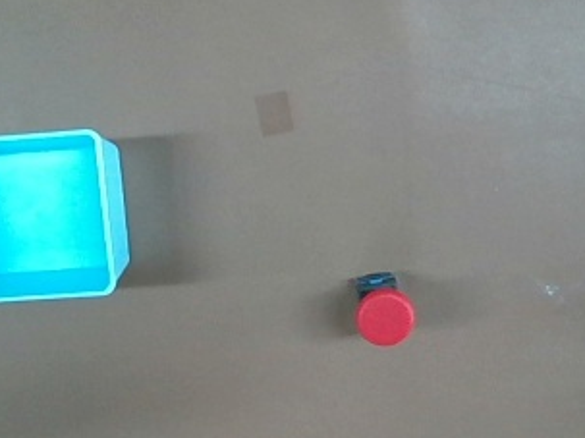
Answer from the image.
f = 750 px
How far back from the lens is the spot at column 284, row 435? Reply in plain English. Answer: The spot at column 284, row 435 appears at a camera distance of 57.4cm.
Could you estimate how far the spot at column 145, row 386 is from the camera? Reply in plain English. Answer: The spot at column 145, row 386 sits 57.3cm from the camera.
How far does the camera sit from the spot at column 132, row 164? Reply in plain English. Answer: In this image, the depth of the spot at column 132, row 164 is roughly 55.8cm.
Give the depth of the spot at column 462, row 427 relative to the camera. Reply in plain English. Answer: In camera coordinates, the spot at column 462, row 427 has a depth of 57.0cm.
